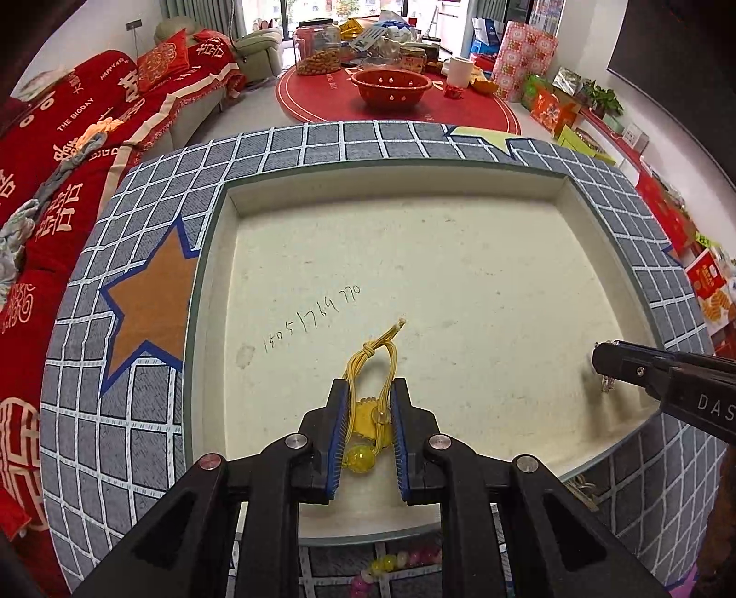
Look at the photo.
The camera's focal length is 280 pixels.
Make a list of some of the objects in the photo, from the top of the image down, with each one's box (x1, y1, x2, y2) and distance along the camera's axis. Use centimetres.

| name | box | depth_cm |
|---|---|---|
| red plastic colander | [351, 69, 433, 111] | 43.8 |
| white shallow tray | [185, 162, 656, 539] | 17.0 |

